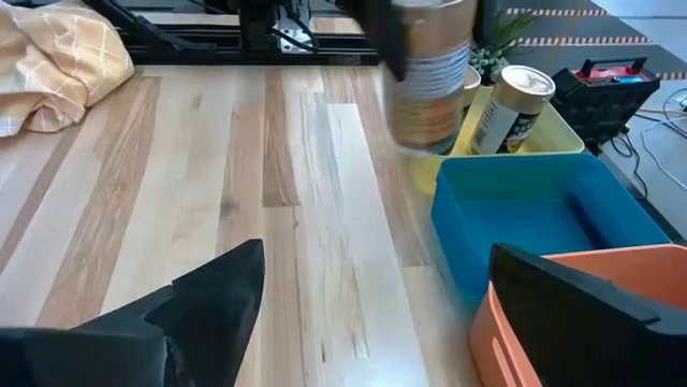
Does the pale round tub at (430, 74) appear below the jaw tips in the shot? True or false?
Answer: False.
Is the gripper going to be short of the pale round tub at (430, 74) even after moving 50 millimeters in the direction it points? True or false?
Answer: True.
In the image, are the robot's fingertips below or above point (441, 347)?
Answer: In the image, the robot's fingertips are above point (441, 347).
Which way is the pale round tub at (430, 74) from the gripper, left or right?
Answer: Going by the photo, right.
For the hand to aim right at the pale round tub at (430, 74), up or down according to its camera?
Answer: Go up.
